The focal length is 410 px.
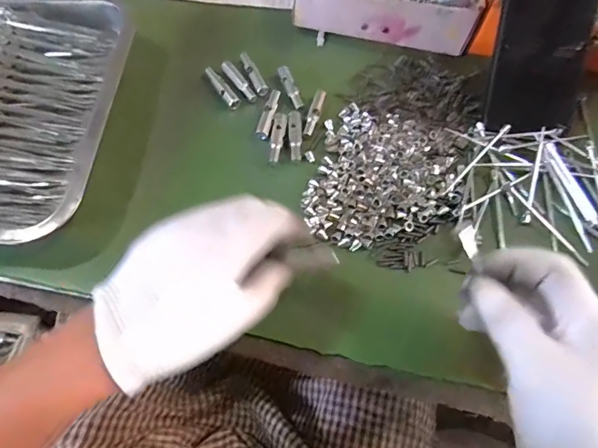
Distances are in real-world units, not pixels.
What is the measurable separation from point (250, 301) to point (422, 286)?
145 millimetres

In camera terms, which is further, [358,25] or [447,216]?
[358,25]

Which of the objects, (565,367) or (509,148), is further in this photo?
(509,148)

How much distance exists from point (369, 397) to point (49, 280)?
12.24 inches

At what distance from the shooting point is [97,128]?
1.095 feet

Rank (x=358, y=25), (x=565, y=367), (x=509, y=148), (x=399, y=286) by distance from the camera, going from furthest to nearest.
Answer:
(x=358, y=25) > (x=509, y=148) > (x=399, y=286) > (x=565, y=367)

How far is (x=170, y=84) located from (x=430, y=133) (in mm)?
251

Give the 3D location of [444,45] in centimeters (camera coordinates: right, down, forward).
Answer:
(14.3, -17.5, 40.2)

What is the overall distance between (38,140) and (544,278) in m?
0.40

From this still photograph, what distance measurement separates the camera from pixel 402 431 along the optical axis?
15.91 inches

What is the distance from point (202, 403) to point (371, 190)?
0.970 feet

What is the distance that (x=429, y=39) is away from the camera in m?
0.40

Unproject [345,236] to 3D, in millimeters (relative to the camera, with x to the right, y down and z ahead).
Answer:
(37, 10, 334)

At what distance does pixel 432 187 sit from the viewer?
0.35 m

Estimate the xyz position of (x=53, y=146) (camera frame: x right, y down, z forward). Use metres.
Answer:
(-0.213, -0.067, 0.358)

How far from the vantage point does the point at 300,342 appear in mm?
304

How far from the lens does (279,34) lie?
1.400ft

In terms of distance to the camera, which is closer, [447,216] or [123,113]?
[447,216]

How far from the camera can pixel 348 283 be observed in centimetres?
31.6

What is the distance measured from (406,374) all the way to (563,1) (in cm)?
33.5

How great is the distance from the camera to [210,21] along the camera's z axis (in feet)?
1.43

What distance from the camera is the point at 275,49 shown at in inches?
16.40

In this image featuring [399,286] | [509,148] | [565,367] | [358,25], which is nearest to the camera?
[565,367]
